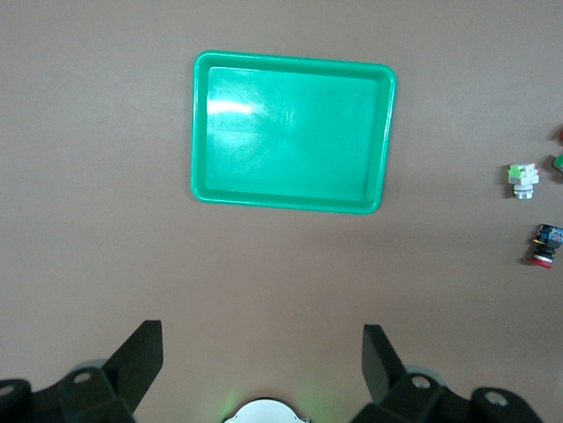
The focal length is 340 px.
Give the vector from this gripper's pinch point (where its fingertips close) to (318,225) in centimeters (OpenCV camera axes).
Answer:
(7.5, -4.4, 47.5)

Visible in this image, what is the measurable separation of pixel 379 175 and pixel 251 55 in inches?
11.64

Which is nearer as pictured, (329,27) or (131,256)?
(329,27)

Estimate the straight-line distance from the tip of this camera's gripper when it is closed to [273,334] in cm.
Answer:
55.4

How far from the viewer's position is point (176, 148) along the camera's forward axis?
0.61 metres

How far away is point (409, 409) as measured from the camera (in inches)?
3.59

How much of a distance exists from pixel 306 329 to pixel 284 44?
20.91 inches

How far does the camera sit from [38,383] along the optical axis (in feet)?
2.33

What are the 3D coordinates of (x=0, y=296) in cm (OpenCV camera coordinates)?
(-55.8, 15.9, 66.5)

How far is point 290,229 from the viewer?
64.0 cm

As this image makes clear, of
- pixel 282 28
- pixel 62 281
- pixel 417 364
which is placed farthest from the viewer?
pixel 417 364

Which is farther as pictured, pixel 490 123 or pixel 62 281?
pixel 62 281

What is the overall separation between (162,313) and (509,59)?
78.8 cm

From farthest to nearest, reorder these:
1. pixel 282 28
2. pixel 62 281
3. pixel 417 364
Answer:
pixel 417 364, pixel 62 281, pixel 282 28

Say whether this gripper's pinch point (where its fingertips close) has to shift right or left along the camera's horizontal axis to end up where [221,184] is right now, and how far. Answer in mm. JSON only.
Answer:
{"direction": "left", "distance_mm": 105}

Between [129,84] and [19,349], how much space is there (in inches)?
22.83

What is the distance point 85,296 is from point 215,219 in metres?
0.30

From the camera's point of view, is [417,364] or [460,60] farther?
[417,364]

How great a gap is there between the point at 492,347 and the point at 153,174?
75.8 cm

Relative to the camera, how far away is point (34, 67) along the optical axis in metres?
0.58

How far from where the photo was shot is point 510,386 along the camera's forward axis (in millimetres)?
720

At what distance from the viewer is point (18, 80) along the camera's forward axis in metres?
0.58

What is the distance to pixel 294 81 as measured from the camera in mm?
584

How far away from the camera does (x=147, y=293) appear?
66.7cm

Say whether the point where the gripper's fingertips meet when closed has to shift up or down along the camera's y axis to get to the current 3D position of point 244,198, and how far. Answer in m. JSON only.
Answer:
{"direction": "up", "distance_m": 0.092}

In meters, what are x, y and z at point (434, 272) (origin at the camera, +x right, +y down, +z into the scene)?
(0.292, 0.112, 0.662)

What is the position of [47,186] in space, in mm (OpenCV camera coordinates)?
(-433, -53, 620)
